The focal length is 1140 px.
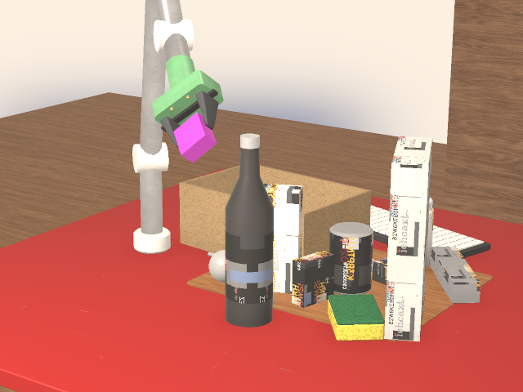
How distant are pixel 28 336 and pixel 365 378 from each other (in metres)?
0.53

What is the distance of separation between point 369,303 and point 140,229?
21.17 inches

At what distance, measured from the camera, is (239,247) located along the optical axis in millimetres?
1764

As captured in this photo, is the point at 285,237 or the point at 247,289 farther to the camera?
the point at 285,237

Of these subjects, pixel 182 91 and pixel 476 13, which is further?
pixel 476 13

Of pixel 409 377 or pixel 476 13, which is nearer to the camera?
pixel 409 377

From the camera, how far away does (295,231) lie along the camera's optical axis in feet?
6.24

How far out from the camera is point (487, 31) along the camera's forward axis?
185.61 inches

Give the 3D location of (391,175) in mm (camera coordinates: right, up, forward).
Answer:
(192, 31, 1680)

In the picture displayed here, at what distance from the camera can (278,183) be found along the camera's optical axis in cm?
225.0

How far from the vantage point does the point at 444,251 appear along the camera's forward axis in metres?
2.03

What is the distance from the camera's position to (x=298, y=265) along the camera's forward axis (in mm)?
1863

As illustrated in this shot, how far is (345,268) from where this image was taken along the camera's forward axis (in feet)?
6.27

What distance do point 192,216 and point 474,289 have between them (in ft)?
1.83

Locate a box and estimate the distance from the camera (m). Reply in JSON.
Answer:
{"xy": [408, 238], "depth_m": 1.702}

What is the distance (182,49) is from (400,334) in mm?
575

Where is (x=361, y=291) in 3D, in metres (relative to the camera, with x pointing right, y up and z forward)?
(0.169, -0.161, 1.925)

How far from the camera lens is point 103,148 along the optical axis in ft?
21.86

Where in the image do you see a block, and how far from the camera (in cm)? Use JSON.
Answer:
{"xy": [194, 138], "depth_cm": 172.7}
